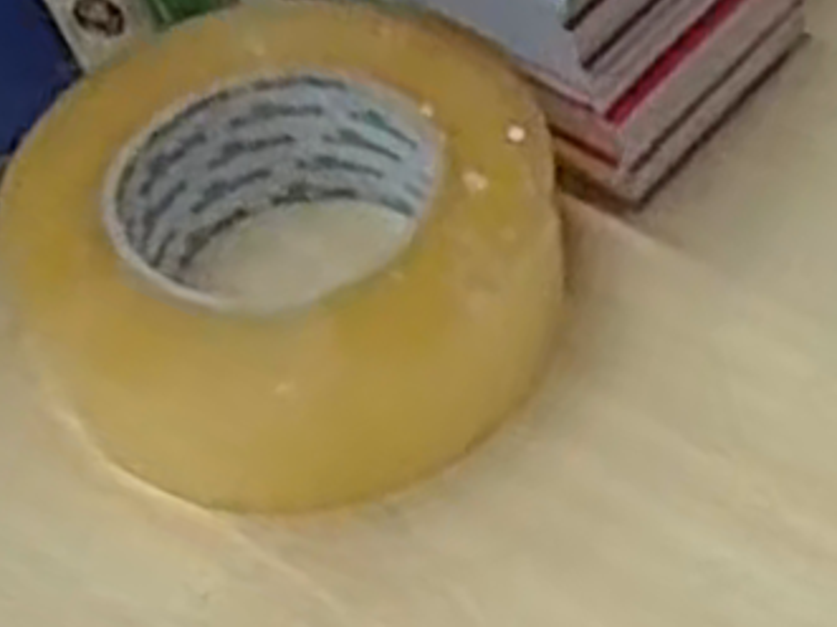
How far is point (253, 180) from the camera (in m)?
0.47
